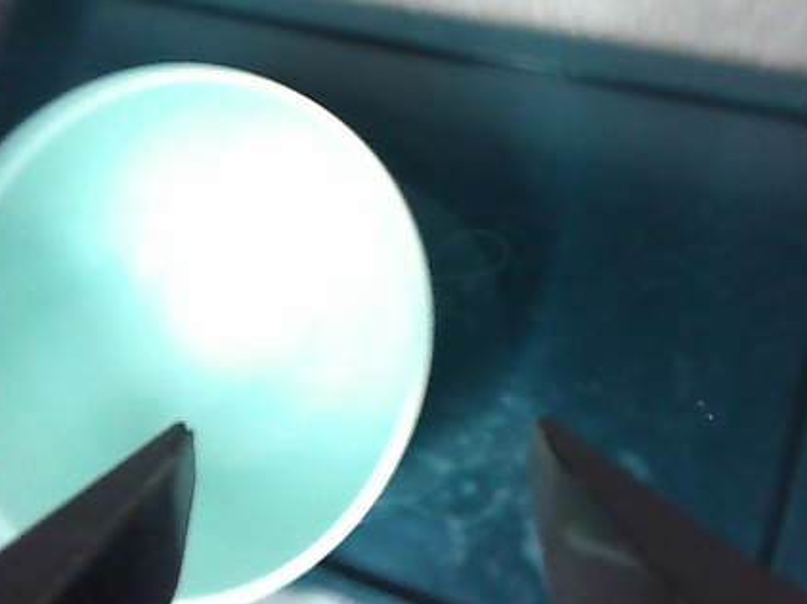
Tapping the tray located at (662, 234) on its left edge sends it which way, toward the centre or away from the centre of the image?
away from the centre
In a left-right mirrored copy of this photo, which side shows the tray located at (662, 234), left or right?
left
